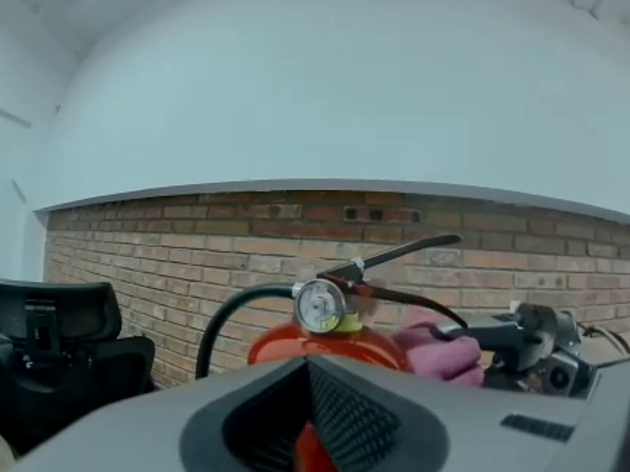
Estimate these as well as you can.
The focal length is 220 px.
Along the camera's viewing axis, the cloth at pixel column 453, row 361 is 15 centimeters out.
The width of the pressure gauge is 3 centimeters.
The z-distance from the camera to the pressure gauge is 15 centimeters.
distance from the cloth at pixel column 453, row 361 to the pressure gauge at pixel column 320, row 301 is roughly 12 centimeters
